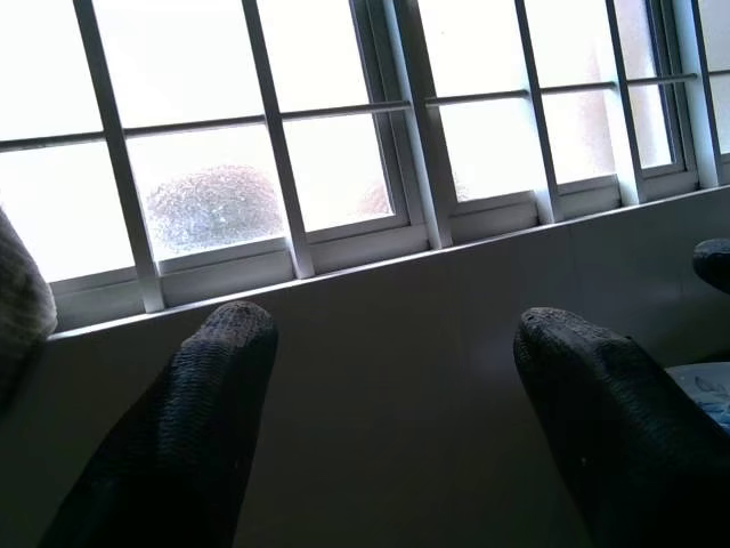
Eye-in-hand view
The surface at x=381, y=264 appears at a camera distance of 55.1 cm.
In terms of distance to the camera, between the surface at x=290, y=146 and the surface at x=210, y=425 the larger belongs to the surface at x=290, y=146.
Between the surface at x=432, y=210 and the surface at x=197, y=363, the one lying at greater depth is the surface at x=432, y=210.
